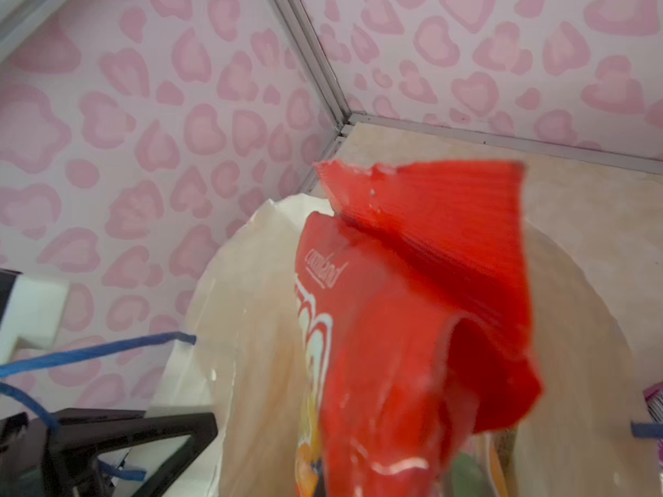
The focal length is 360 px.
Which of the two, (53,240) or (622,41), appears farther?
(53,240)

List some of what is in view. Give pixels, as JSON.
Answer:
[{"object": "red snack packet", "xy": [408, 347]}]

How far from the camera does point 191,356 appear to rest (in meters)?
0.231

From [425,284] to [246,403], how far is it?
23.0 centimetres

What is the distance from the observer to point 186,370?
0.230m

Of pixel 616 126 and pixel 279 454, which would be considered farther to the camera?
pixel 616 126

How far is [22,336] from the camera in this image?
177 millimetres

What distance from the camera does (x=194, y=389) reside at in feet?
0.766

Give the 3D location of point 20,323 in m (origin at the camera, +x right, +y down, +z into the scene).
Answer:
(-0.139, 0.032, 0.177)

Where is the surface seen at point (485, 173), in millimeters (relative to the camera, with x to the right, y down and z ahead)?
(32, -15, 73)

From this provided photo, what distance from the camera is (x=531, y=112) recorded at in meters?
0.497

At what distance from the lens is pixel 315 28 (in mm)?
625

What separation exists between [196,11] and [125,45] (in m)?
0.108

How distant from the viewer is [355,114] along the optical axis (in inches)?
28.93

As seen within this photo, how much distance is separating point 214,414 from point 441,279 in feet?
0.668

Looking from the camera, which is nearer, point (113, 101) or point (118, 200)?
point (113, 101)

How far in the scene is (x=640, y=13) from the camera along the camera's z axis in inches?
13.27

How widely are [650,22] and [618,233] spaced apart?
0.206m
